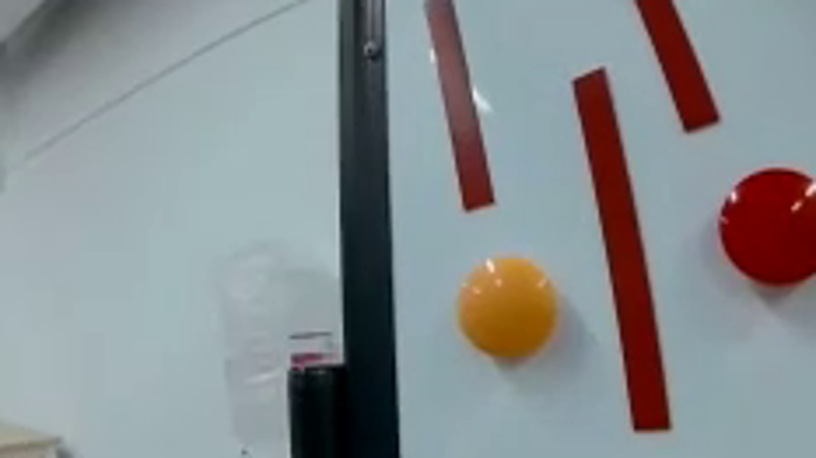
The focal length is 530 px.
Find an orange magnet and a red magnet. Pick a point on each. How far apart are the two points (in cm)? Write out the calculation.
Orange magnet: at (506, 309), depth ≈ 14.8 cm
Red magnet: at (779, 222), depth ≈ 11.6 cm
Difference across the image ≈ 6.9 cm
Depth difference = 14.8 − 11.6 = 3.2 cm
Total distance = √(difference across the image² + depth difference²) = √(6.9² + 3.2²) = 7.6 cm
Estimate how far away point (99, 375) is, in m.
1.85
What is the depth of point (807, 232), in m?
0.11
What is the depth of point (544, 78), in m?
0.16
